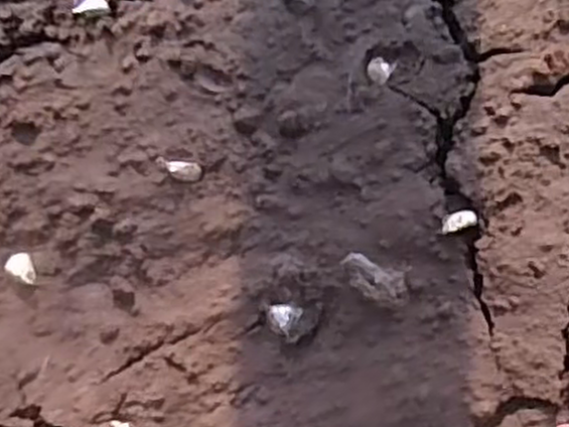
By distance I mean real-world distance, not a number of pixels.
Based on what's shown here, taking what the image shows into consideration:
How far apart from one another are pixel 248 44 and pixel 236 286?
157 millimetres

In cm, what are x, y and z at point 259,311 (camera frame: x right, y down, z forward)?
(-1.4, 6.3, 50.6)

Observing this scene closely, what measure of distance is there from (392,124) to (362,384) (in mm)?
169

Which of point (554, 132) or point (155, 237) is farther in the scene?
point (155, 237)

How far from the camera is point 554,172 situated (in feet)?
1.53

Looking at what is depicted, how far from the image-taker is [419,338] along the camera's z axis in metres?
0.49

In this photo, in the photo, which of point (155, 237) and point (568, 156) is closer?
point (568, 156)

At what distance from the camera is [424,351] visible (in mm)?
487

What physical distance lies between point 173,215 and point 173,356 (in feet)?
0.29

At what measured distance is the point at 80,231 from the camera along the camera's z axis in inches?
20.38

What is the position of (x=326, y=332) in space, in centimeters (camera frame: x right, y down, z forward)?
(2.9, 7.8, 50.4)

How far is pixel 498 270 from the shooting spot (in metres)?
0.47

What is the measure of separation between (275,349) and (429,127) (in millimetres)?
175

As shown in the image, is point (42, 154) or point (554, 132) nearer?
point (554, 132)

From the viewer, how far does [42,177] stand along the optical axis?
1.720ft

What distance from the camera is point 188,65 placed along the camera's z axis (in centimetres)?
51.8

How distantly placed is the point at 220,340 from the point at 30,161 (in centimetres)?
16.2

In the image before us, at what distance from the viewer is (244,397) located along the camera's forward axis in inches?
19.91

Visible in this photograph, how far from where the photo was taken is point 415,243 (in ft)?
1.60

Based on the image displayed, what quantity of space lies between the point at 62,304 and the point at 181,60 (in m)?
0.17

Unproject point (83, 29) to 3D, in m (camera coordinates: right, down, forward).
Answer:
(-0.122, -0.116, 0.524)
